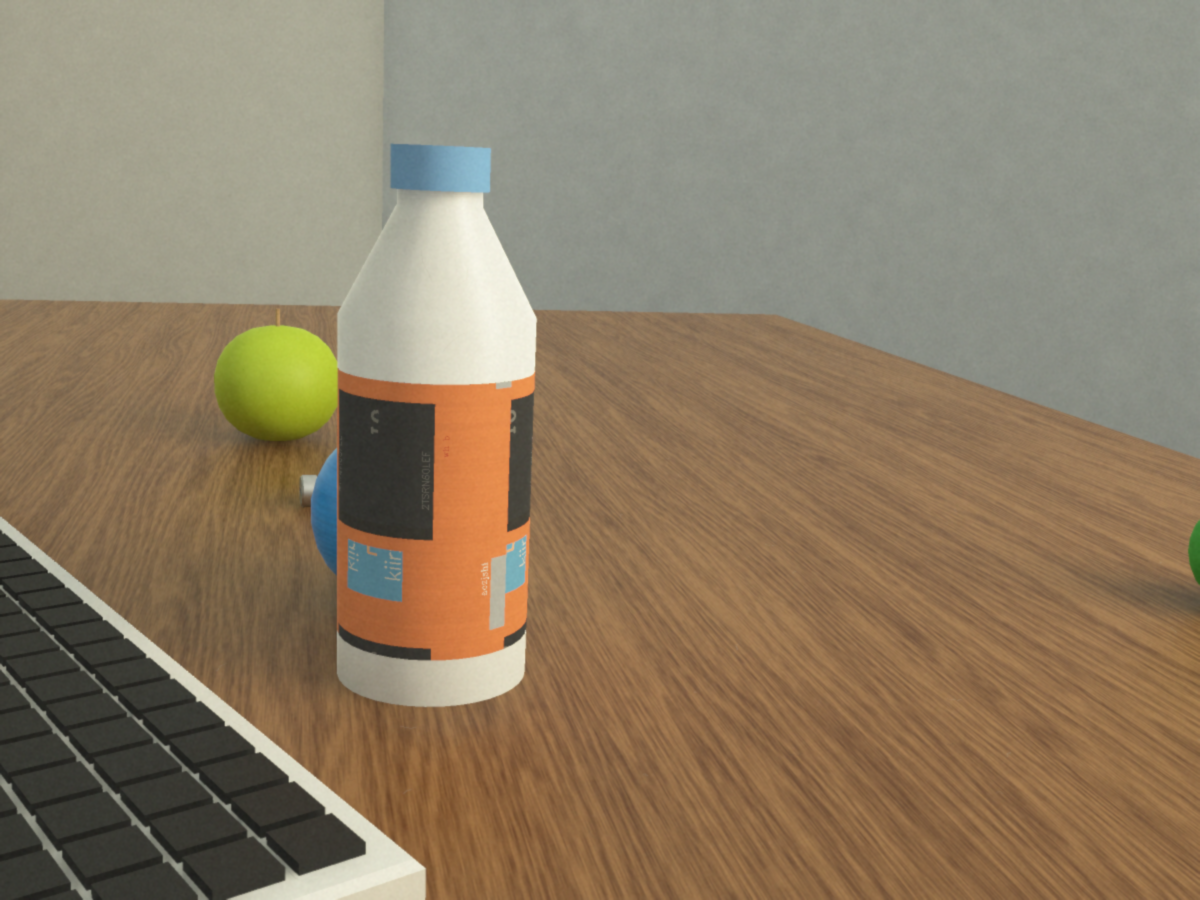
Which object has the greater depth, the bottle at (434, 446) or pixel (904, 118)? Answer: Pixel (904, 118).
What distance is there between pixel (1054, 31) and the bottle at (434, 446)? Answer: Around 2.63 meters.
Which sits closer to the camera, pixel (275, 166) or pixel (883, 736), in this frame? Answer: Pixel (883, 736).
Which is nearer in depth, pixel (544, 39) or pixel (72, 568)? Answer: Pixel (72, 568).
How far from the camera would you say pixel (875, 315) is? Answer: Around 3.01 meters.
